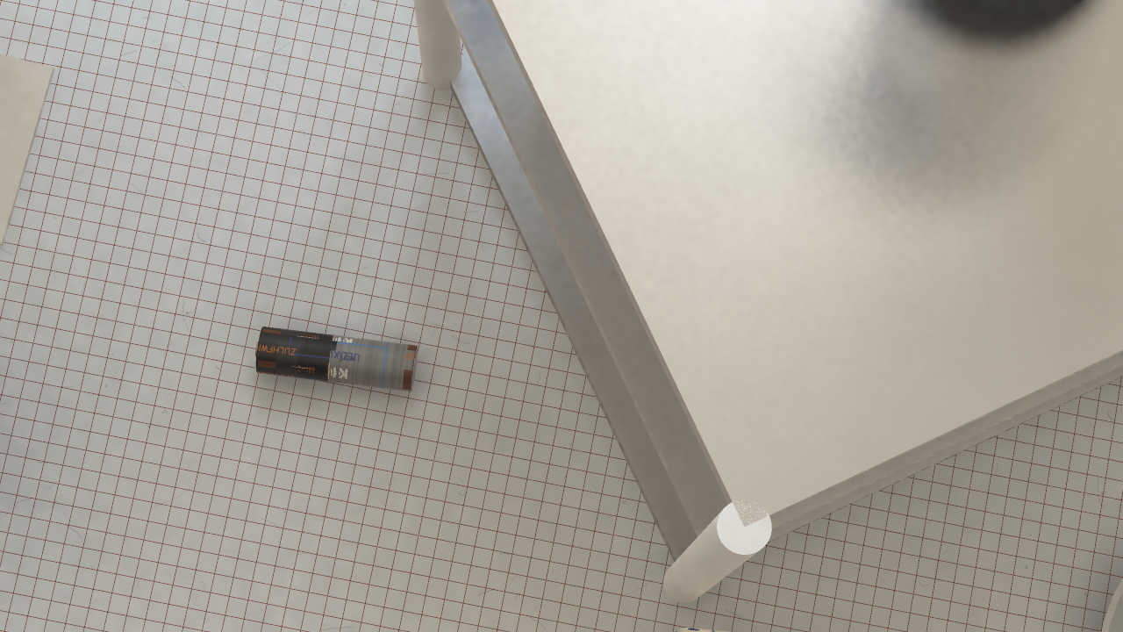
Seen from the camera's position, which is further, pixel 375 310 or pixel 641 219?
pixel 375 310

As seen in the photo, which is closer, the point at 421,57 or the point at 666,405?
the point at 666,405

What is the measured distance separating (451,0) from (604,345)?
19.0cm

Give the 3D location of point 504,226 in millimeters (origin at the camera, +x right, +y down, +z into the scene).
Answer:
(-26, -41, 1108)

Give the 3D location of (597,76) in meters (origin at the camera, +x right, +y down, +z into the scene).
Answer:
(0.012, -0.082, 0.833)

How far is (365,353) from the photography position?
1.075 metres

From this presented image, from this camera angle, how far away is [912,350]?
0.819 m

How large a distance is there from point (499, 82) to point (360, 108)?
0.531ft

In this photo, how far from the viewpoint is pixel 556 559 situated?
1082 millimetres

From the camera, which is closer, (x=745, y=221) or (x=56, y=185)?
(x=745, y=221)

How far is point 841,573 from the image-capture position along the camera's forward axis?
3.556 feet

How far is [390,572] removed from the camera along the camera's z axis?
1079 mm

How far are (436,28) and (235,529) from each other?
243mm

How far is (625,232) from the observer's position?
82.4cm

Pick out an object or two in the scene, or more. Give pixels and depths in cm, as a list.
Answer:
- battery (336, 359): 107.4 cm

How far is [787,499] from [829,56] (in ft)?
0.506

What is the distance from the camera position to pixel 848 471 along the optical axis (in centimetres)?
81.1

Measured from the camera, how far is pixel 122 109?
111.3 cm
